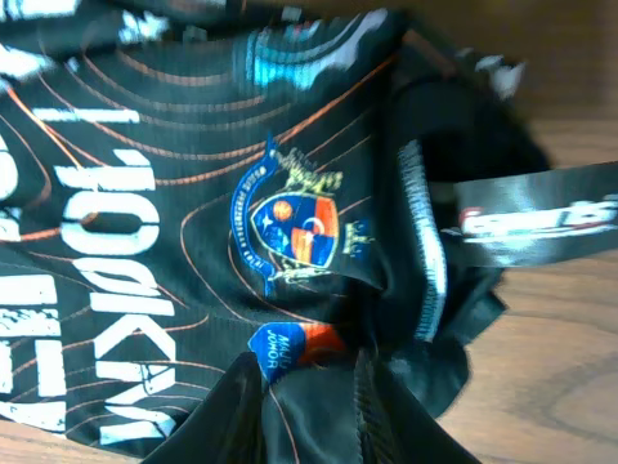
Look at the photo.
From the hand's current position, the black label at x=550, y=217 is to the right.
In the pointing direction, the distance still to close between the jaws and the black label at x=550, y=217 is 1.0 inches.
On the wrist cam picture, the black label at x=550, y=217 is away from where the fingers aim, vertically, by 1.2 inches up.
